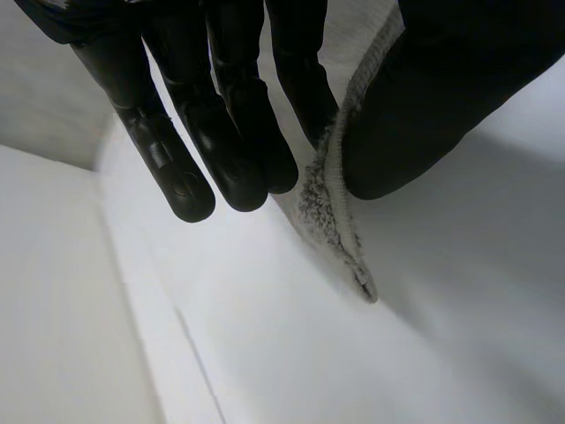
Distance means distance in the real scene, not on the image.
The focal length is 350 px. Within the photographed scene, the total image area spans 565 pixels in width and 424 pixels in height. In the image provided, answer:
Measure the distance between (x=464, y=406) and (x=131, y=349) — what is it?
0.351m

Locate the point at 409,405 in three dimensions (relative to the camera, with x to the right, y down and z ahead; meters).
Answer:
(0.061, 0.093, 0.168)

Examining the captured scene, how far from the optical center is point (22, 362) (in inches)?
12.91

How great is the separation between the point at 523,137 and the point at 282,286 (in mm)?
163

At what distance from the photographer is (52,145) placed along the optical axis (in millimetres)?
698

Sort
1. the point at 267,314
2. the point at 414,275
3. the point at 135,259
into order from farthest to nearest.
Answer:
the point at 135,259, the point at 267,314, the point at 414,275

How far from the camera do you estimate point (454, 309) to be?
0.530 feet

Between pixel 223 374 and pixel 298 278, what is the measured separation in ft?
0.351

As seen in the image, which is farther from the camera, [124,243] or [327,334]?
[124,243]

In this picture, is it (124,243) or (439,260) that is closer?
(439,260)

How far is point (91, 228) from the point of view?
0.548 metres

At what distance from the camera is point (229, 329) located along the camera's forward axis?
0.276 metres

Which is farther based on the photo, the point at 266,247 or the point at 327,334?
the point at 266,247

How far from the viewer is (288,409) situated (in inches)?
8.58

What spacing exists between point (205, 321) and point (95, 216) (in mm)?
389

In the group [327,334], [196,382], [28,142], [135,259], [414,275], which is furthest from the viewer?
[28,142]

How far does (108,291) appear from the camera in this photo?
44.6 cm

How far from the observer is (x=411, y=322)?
174 millimetres

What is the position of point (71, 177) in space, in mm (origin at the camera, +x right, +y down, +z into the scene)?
(-414, -74, 671)

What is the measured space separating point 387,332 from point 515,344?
57 mm

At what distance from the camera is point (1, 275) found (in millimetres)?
389

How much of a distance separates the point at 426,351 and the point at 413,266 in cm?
4.1

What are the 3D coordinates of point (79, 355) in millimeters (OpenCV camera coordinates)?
(-213, 147, 358)
